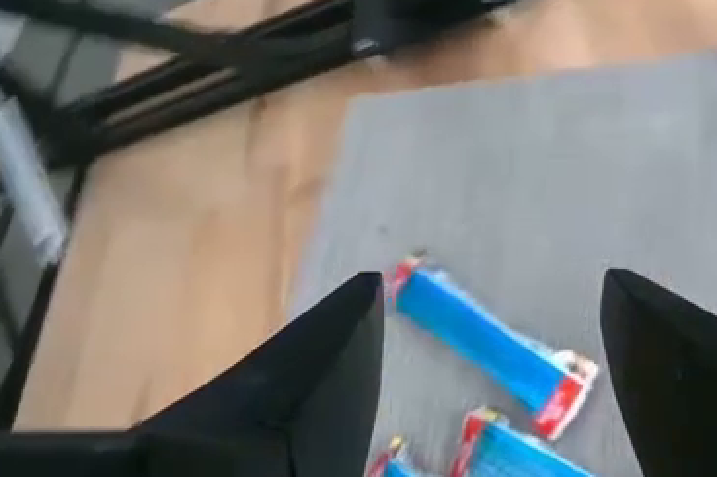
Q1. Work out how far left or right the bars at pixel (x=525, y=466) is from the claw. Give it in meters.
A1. I'd say 0.032 m right.

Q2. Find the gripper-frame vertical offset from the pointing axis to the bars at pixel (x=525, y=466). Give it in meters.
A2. It's 0.170 m down.

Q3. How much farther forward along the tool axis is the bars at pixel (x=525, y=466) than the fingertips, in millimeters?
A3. Around 134 mm to go.

